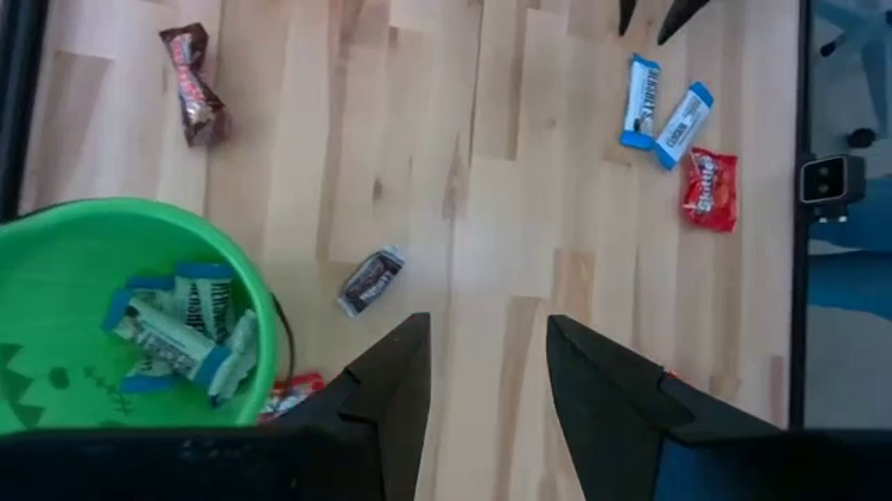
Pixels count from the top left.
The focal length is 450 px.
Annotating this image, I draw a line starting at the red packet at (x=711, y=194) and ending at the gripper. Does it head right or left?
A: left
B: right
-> A: left
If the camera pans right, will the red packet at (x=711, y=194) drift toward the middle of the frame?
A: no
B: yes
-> B: yes
